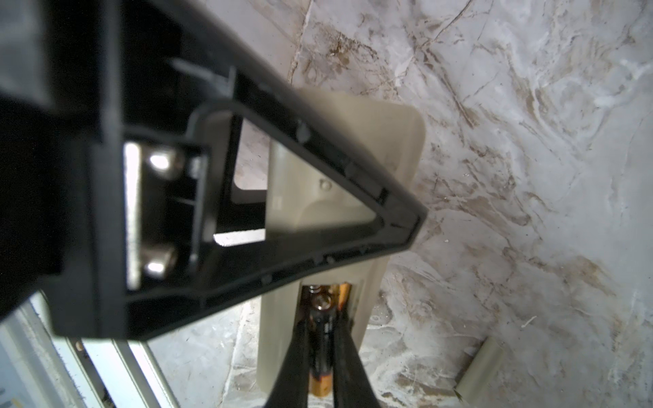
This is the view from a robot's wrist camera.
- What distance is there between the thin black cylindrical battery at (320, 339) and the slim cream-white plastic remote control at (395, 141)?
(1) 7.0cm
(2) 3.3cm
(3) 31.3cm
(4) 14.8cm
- (1)
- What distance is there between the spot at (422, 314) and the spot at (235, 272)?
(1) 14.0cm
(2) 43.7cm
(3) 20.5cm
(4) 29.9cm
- (3)
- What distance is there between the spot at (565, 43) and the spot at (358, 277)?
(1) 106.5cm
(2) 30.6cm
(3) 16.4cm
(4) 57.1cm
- (2)
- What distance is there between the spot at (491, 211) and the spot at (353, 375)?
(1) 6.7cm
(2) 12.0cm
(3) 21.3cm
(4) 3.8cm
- (3)
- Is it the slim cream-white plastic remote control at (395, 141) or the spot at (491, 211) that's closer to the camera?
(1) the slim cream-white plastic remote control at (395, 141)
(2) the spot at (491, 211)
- (1)
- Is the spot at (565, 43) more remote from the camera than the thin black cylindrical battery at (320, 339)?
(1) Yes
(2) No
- (1)
